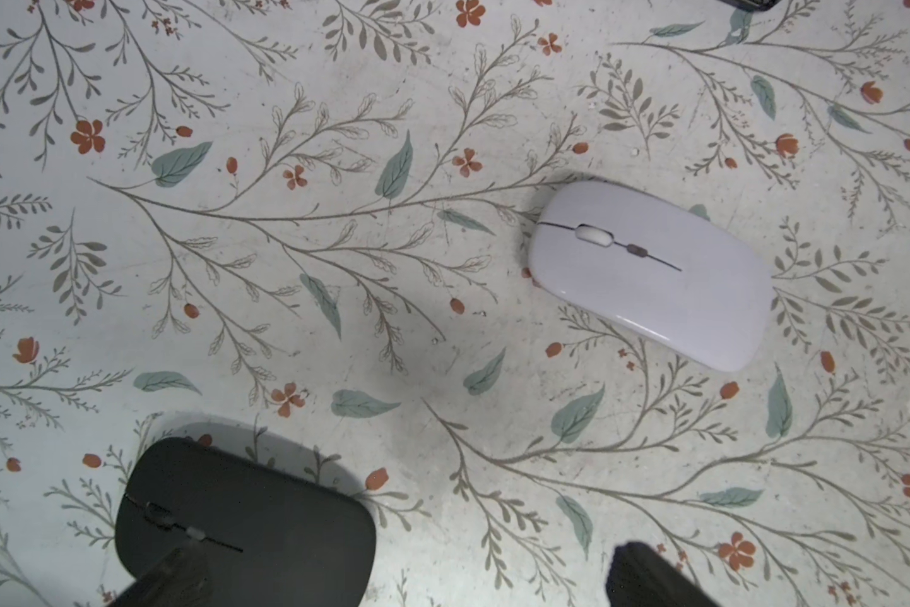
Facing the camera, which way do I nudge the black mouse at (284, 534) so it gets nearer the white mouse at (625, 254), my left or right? Left.
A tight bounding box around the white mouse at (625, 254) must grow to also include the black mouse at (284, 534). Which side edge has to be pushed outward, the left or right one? Left.
